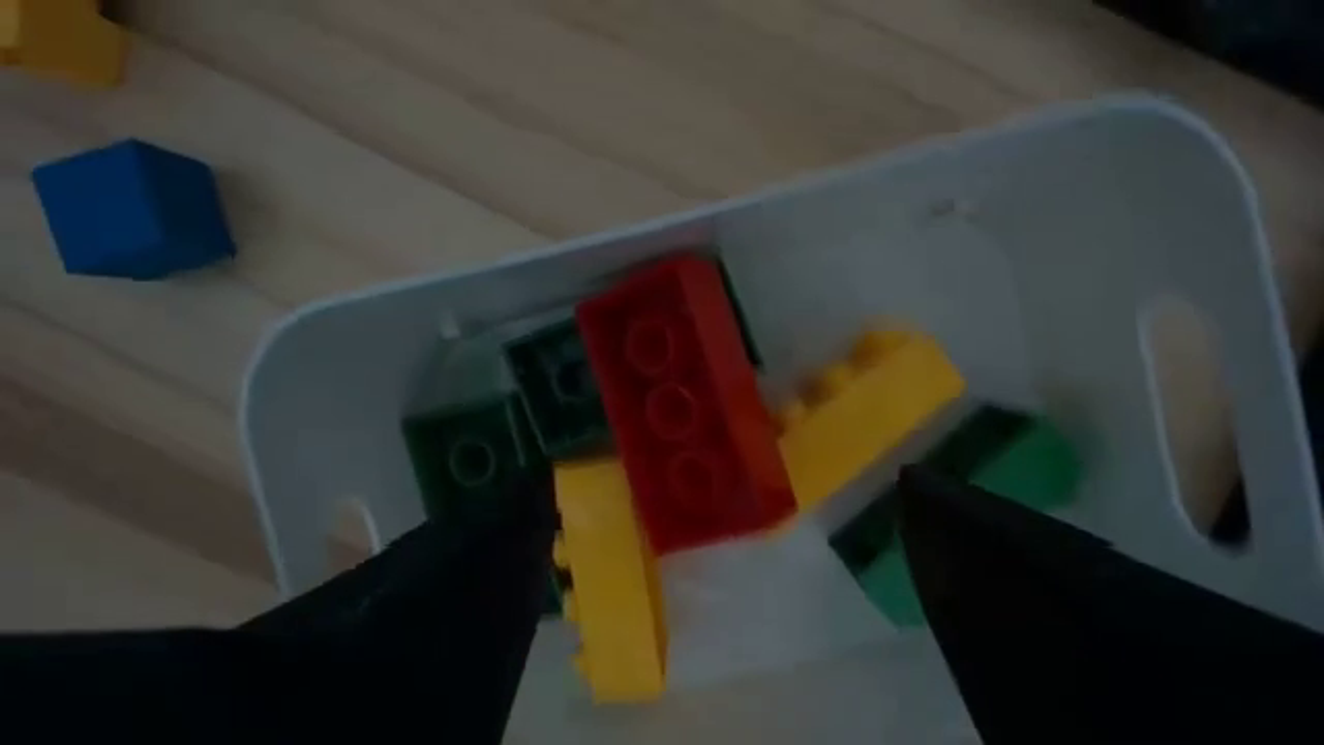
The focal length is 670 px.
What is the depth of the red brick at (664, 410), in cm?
16.2
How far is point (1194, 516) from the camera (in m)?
0.203
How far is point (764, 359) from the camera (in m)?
0.203
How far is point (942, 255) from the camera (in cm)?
20.0
